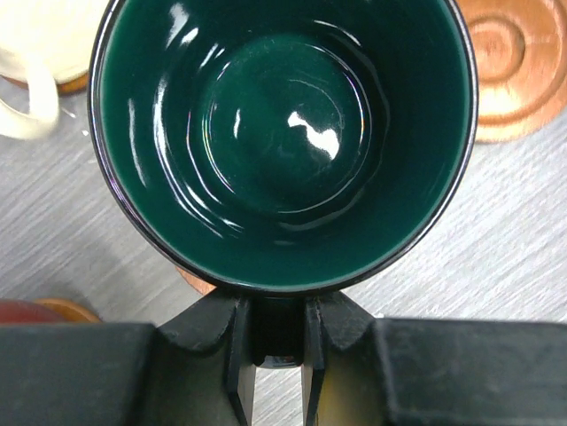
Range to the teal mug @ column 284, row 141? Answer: 137 mm
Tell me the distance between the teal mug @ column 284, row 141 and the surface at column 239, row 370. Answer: 82 mm
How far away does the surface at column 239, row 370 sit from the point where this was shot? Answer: 81 mm
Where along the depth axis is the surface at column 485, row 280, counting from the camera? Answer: 244 mm
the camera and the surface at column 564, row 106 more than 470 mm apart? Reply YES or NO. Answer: NO
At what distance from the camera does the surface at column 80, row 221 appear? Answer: 260 mm
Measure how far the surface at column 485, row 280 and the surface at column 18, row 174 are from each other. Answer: 321 mm
